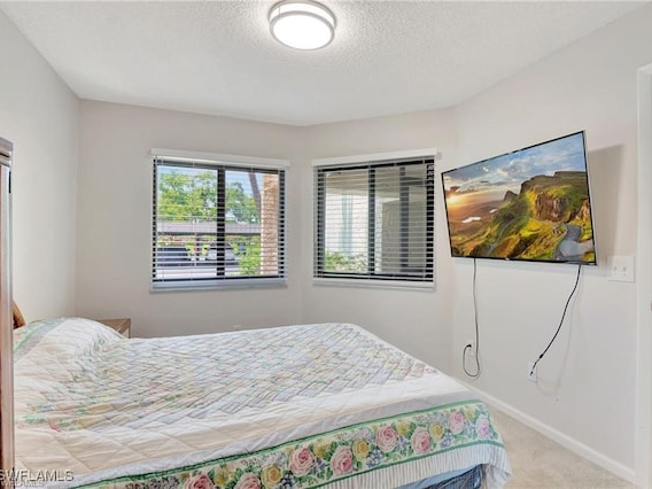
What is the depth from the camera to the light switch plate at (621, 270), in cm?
201.2
